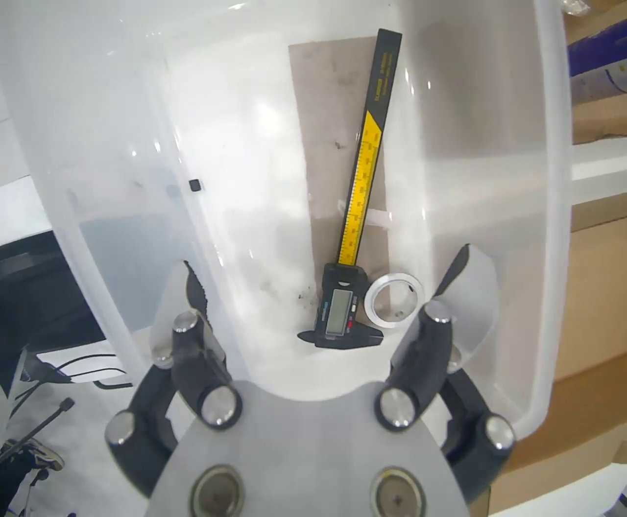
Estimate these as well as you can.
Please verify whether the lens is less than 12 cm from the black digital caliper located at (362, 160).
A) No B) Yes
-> A) No
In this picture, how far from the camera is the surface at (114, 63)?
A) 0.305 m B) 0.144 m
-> B) 0.144 m
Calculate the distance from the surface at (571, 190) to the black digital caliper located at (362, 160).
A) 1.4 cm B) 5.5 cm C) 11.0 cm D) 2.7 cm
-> C) 11.0 cm
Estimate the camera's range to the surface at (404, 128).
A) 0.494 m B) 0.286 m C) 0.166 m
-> C) 0.166 m
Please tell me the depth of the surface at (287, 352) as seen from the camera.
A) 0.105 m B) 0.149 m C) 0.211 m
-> C) 0.211 m
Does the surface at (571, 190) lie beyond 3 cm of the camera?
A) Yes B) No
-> A) Yes
